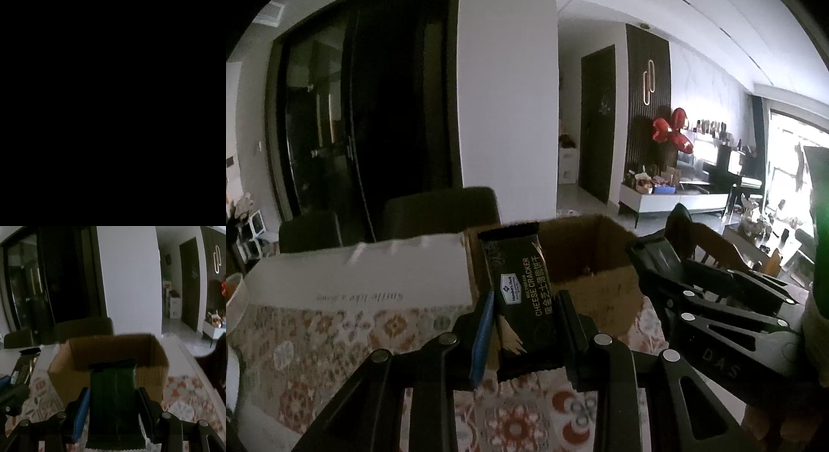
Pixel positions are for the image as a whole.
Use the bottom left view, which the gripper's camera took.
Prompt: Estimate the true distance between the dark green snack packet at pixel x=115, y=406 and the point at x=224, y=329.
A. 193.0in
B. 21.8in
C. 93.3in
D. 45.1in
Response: C.

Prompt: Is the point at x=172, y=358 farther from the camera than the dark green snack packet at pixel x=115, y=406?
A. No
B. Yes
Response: B.

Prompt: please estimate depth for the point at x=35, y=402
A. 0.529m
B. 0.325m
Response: B.

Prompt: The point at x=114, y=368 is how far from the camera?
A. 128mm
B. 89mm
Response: A.

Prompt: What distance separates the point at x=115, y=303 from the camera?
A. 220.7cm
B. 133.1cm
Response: B.

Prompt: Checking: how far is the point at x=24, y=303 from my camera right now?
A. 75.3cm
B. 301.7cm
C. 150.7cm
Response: C.

